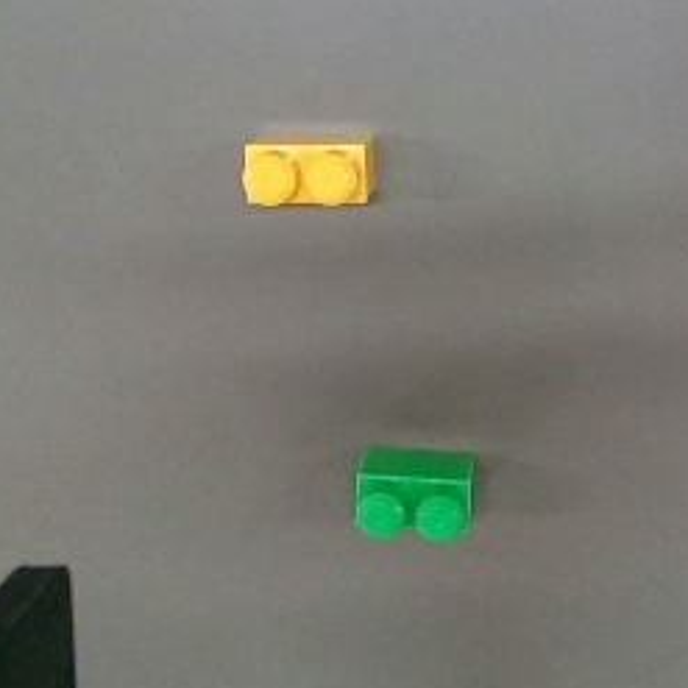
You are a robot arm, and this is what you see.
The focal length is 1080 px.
Were this image turned on its side clockwise, would the yellow block seen at (285, 171) be shown below or above the green brick seen at (410, 486)?
above
After a horizontal flip of the picture, would the green brick seen at (410, 486) sit further to the left or right than the yellow block seen at (285, 171)?
left
